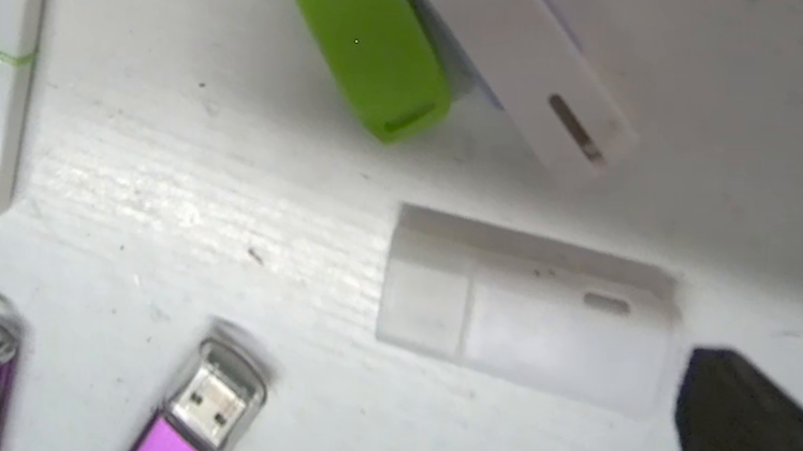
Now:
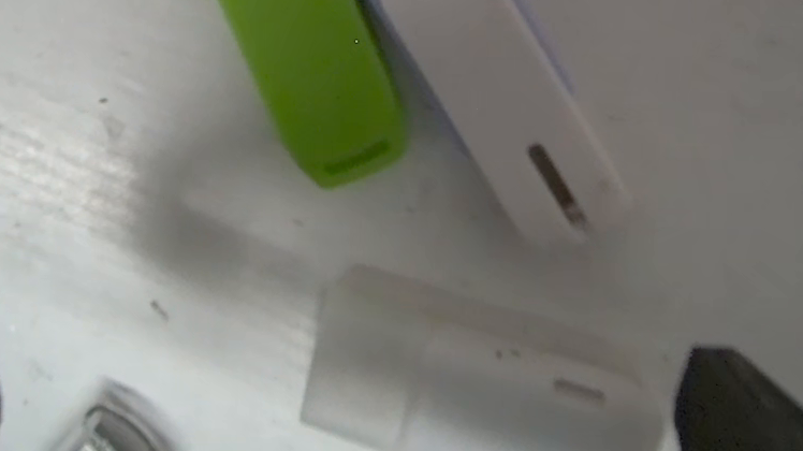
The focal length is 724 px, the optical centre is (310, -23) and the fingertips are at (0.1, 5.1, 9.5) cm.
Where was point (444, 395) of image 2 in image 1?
[493, 313]
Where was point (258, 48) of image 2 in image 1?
[325, 33]
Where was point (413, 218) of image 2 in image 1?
[460, 165]
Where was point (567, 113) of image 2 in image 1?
[579, 68]
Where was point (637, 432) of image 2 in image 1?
[658, 334]
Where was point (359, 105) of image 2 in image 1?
[409, 74]
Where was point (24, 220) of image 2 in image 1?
[141, 188]
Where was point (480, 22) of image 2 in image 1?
out of view
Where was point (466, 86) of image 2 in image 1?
[495, 51]
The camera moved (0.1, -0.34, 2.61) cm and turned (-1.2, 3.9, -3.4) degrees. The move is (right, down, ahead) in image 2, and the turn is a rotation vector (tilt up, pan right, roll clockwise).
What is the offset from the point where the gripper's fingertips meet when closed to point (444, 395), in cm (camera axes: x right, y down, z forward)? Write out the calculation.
Match in image 1: (493, 313)
Lens distortion: small
Without the rotation = (493, 313) rotated by (1.2, -3.9, 3.4) degrees = (421, 299)
Shift in y = 299 − 395 = -96 px
Pixels from centre = 299 − (-23) = 322 px
Depth = (focal length × move down − pixels from centre × move ahead) ÷ shift = (724 × (-0.34) − 322 × 2.61) ÷ (-96) = (-246.16 − 840.42) ÷ (-96) = -1086.58 ÷ (-96) = 11.3 cm
Right of the camera ≈ 2.1 cm
Down from the camera ≈ 6.0 cm
From the fingertips = (right, down, depth) − fingertips = (2.1, 6.0, 11.3) − (0.1, 5.1, 9.5) = (2.0, 0.9, 1.8) cm
Between the fingers? maybe
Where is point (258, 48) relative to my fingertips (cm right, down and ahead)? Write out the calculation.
Match in image 1: (325, 33)
Lens distortion: small
Without the rotation = (325, 33) rotated by (1.2, -3.9, 3.4) degrees = (273, 17)
Shift in y = 17 − 48 = -31 px
Pixels from centre = 17 − (-23) = 40 px
Depth = (focal length × move down − pixels from centre × move ahead) ÷ shift = (724 × (-0.34) − 40 × 2.61) ÷ (-31) = (-246.16 − 104.4) ÷ (-31) = -350.56 ÷ (-31) = 11.3 cm
Right of the camera = (x − centre x) × depth ÷ focal length = (258 − 310) × 11.3 ÷ 724 = -0.8 cm
Down from the camera = (y − centre y) × depth ÷ focal length = (48 − (-23)) × 11.3 ÷ 724 = 1.1 cm
From the fingertips = (right, down, depth) − fingertips = (-0.8, 1.1, 11.3) − (0.1, 5.1, 9.5) = (-0.9, -4.0, 1.8) cm
Between the fingers? no
